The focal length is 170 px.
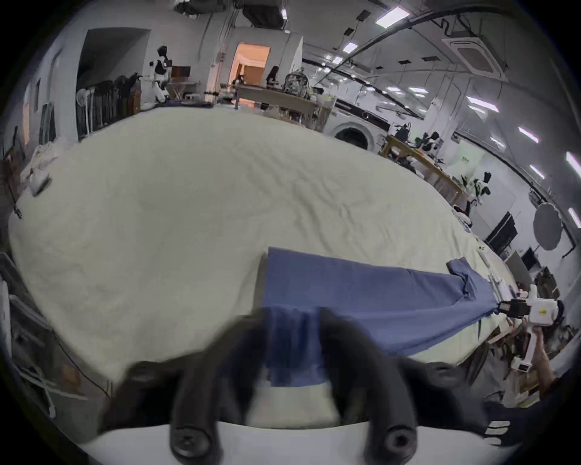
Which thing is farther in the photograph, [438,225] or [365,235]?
[438,225]

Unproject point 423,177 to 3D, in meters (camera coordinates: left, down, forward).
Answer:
(-3.589, -1.499, 3.601)

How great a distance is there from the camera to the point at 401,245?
306 millimetres

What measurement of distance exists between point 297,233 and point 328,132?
58.72 inches

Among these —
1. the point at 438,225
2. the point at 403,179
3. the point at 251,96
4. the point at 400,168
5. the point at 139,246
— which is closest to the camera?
the point at 139,246

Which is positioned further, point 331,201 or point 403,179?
point 403,179

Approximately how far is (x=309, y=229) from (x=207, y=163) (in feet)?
0.771

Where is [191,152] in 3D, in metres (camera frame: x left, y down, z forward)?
(0.218, -0.175, 0.310)

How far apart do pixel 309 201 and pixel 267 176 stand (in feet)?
0.318

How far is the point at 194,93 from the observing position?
2543mm

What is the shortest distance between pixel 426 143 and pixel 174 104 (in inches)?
196.06

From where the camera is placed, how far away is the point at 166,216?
190mm

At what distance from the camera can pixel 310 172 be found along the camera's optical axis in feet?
1.290

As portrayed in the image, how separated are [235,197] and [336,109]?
1.468m

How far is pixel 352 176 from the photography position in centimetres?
47.9

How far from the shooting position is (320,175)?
402 mm

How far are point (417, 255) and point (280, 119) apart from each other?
1999 mm

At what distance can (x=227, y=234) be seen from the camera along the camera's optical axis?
20.4 centimetres

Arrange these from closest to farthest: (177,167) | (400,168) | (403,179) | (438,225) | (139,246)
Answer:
(139,246), (177,167), (438,225), (403,179), (400,168)

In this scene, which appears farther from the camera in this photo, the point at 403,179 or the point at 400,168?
the point at 400,168

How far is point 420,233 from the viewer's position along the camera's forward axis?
0.376 meters

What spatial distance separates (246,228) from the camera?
22.0cm

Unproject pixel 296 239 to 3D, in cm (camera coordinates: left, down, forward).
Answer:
(-0.7, 0.8, 23.1)
